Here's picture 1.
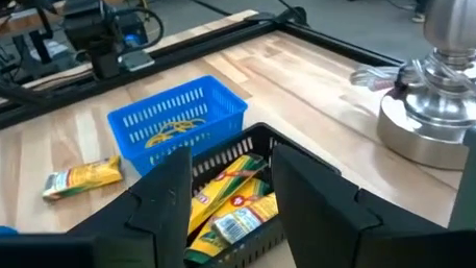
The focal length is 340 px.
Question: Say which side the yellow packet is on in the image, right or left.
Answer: left

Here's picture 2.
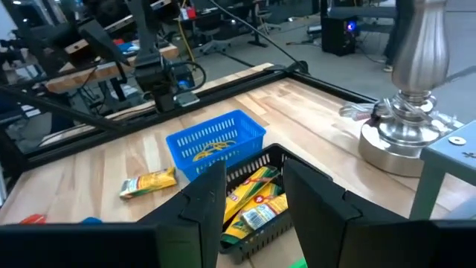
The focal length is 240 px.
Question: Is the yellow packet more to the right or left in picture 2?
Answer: left

